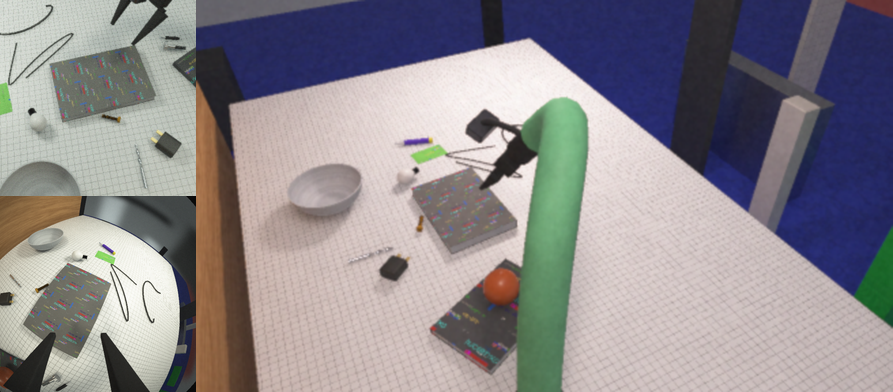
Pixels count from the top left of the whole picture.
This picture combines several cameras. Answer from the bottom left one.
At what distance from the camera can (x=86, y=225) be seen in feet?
1.566

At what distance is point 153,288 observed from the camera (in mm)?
364

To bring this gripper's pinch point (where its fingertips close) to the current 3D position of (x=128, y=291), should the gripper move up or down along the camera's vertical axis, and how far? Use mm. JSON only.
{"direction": "up", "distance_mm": 63}

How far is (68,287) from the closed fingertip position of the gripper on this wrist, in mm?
154

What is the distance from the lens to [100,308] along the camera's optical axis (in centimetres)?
22.6

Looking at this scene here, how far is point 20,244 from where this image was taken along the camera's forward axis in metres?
0.276

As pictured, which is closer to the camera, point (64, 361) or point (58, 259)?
point (64, 361)

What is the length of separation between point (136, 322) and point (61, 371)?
0.876ft

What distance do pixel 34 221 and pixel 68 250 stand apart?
0.382m

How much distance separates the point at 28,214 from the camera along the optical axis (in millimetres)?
224

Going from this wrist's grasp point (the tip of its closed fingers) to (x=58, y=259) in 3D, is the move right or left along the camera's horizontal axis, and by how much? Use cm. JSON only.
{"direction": "left", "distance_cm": 12.0}

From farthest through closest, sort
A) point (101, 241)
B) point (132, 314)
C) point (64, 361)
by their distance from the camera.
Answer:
point (101, 241) > point (132, 314) > point (64, 361)

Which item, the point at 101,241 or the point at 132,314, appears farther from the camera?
the point at 101,241

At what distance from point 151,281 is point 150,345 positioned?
293mm

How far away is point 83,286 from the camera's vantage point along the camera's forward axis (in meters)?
0.241

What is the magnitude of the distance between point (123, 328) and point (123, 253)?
1.195ft

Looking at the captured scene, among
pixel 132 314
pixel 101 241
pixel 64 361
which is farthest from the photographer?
pixel 101 241

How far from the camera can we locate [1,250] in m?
0.206

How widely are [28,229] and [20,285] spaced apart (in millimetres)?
422

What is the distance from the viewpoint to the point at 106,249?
1.250ft

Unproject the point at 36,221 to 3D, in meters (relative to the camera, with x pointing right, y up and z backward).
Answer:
(-0.372, 0.472, -0.316)

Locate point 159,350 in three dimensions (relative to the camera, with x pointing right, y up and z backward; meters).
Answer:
(0.259, -0.224, -0.241)

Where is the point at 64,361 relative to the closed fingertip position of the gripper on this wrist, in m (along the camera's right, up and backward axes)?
(-0.053, -0.116, -0.058)

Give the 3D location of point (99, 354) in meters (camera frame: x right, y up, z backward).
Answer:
(0.009, -0.162, -0.193)

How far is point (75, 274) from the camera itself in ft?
0.821

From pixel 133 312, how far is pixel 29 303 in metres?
0.330

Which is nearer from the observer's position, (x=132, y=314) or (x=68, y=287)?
(x=68, y=287)
